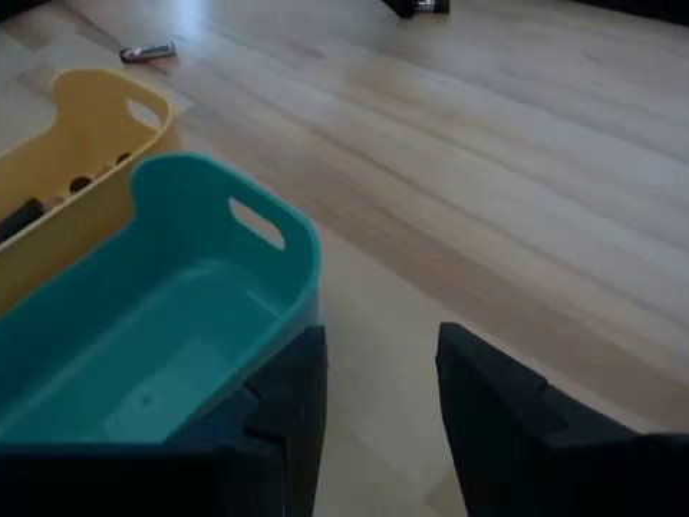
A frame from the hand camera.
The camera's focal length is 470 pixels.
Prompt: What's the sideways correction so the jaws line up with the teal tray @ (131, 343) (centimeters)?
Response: Probably 9.8 centimeters left.

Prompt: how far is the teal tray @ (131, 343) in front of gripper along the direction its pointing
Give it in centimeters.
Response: Roughly 8.4 centimeters.

